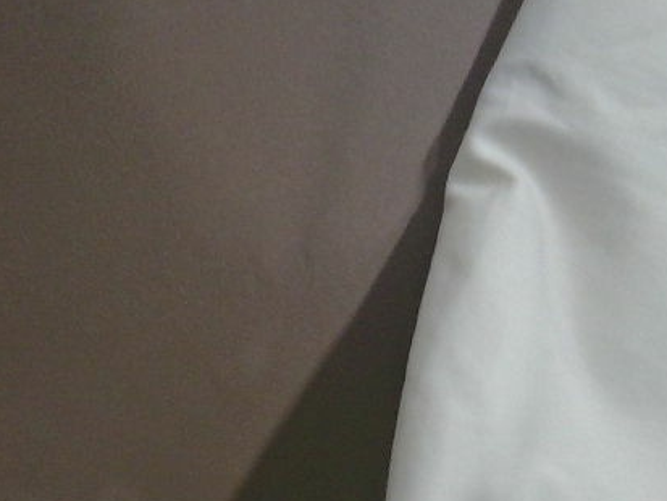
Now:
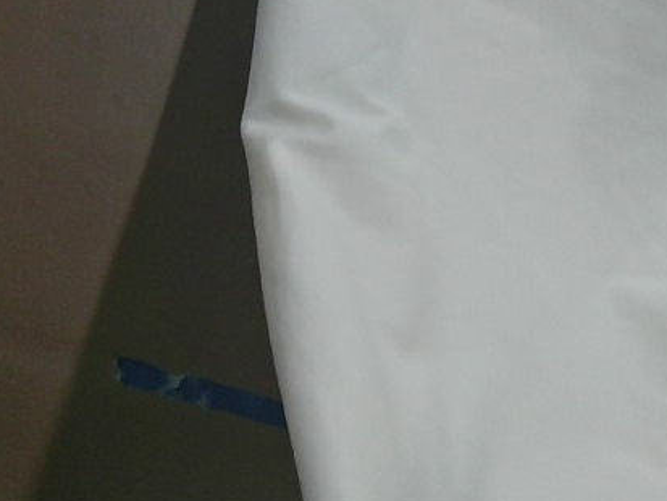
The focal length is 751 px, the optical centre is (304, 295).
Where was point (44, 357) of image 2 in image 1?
out of view
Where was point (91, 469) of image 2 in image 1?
out of view
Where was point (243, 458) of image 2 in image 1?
out of view
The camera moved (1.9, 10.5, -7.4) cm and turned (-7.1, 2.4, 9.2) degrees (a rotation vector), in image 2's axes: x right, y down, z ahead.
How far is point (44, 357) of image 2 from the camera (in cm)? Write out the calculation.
Same point in image 1: out of view, so can't triangulate
Depth by eye ≈ 27.3 cm
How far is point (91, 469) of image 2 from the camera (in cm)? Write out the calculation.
Same point in image 1: out of view, so can't triangulate
Depth by eye ≈ 28.1 cm
